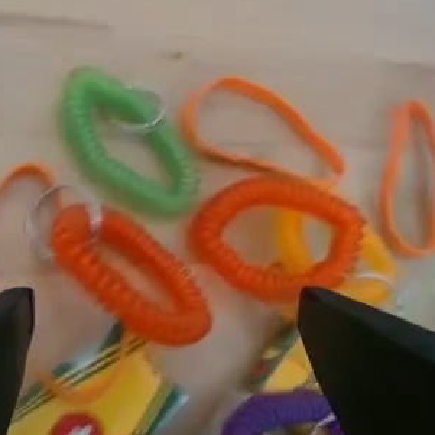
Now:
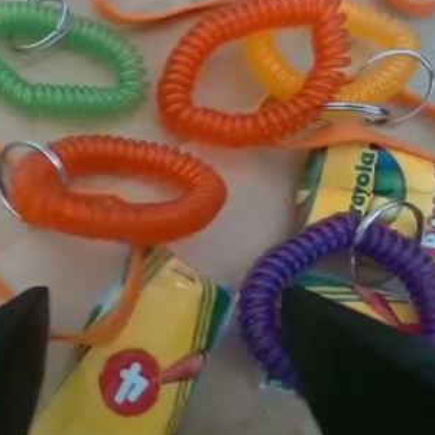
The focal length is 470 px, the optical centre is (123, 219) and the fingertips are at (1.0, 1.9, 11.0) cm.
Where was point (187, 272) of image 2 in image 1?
[153, 364]
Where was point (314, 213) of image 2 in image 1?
[276, 375]
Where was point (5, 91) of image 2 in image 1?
[83, 150]
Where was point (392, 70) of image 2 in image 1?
[374, 290]
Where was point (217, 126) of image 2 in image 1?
[233, 266]
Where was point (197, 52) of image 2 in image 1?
[241, 200]
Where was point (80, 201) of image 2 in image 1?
[96, 263]
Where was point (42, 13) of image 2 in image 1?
[142, 106]
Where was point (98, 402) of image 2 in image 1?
out of view
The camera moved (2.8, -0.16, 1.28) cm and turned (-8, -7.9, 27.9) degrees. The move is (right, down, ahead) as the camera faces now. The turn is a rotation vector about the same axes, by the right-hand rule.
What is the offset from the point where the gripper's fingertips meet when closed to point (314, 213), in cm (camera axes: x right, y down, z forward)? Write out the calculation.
In image 1: (276, 375)
Lens distortion: small
With the camera's turn undone = (276, 375) rotated by (8, 7.9, -27.9) degrees = (387, 207)
Parallax in x = 387 - 314 = 73 px
Pixels from centre = 387 - 123 = 264 px
Depth = (focal length * move right - pixels from centre * move ahead) / parallax = (470 * 2.8 - 264 * 1.28) / 73 = (1316 - 337.92) / 73 = 978.08 / 73 = 13.4 cm
Right of the camera = (x - centre x) * depth / focal length = (314 - 123) * 13.4 / 470 = 5.4 cm
Down from the camera = (y - centre y) * depth / focal length = (213 - 219) * 13.4 / 470 = -0.2 cm
From the fingertips = (right, down, depth) - fingertips = (5.4, -0.2, 13.4) - (1.0, 1.9, 11.0) = (4.4, -2.1, 2.4) cm
Would the fingertips close on that exact spot? no
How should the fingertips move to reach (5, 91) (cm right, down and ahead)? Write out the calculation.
In image 1: (83, 150)
Lens distortion: small
With the camera's turn undone = (83, 150) rotated by (8, 7.9, -27.9) degrees = (101, 96)
Parallax in x = 101 - 5 = 96 px
Pixels from centre = 101 - 123 = -22 px
Depth = (focal length * move right - pixels from centre * move ahead) / parallax = (470 * 2.8 - (-22) * 1.28) / 96 = (1316 - (-28.16)) / 96 = 1344.16 / 96 = 14.0 cm
Right of the camera = (x - centre x) * depth / focal length = (5 - 123) * 14.0 / 470 = -3.5 cm
Down from the camera = (y - centre y) * depth / focal length = (91 - 219) * 14.0 / 470 = -3.8 cm
From the fingertips = (right, down, depth) - fingertips = (-3.5, -3.8, 14.0) - (1.0, 1.9, 11.0) = (-4.5, -5.7, 3.0) cm
Would the fingertips close on that exact spot? no
